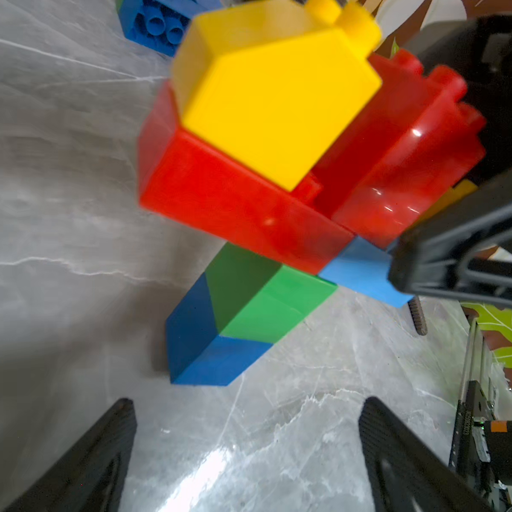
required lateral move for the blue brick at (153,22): Left.
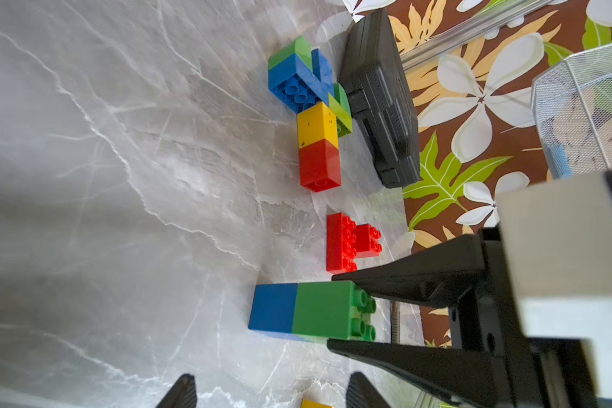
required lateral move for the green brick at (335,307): Right.
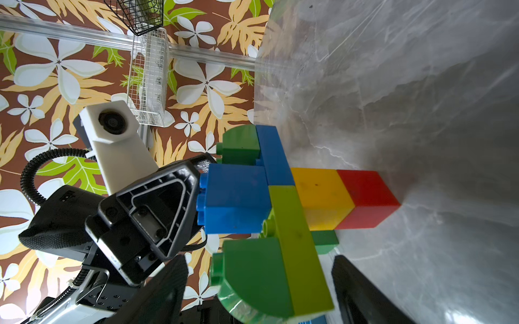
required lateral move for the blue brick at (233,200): Left.
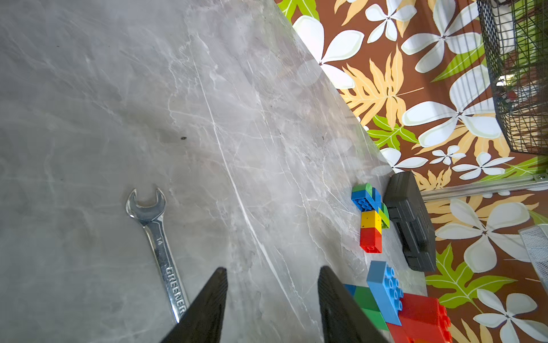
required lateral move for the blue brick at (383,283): Right.
